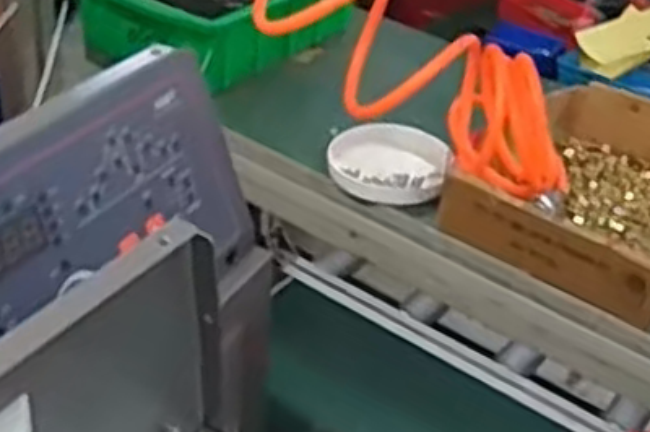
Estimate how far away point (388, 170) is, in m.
0.798
